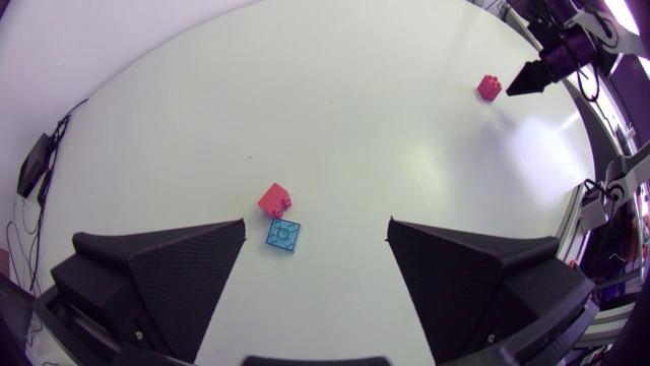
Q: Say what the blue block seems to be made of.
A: Translucent plastic
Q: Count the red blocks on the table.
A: Two red blocks
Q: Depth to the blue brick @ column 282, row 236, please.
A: ~23.9 cm
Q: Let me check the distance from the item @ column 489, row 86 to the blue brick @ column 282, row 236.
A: ~43.3 cm
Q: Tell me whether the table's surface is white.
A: Yes, the table's surface is white.
